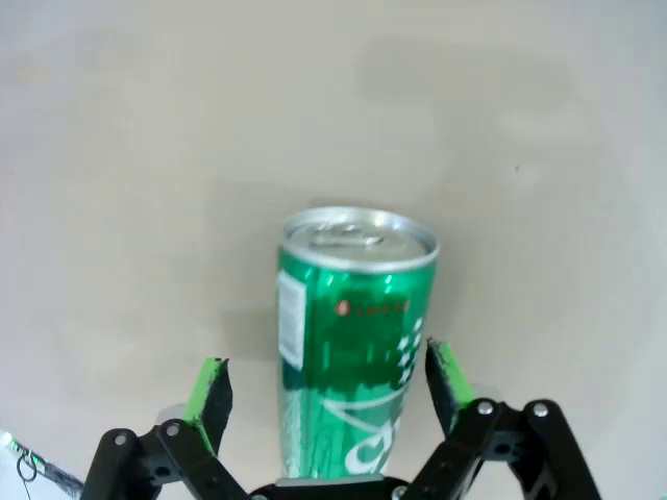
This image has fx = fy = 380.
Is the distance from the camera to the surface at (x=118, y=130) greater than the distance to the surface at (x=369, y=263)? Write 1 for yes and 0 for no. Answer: 1
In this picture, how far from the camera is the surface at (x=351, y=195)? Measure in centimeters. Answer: approx. 13.6 cm
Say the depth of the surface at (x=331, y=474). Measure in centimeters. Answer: approx. 13.1 cm
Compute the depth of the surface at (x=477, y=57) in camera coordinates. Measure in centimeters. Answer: approx. 11.1 cm
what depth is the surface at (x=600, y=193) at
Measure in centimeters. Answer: approx. 12.2 cm
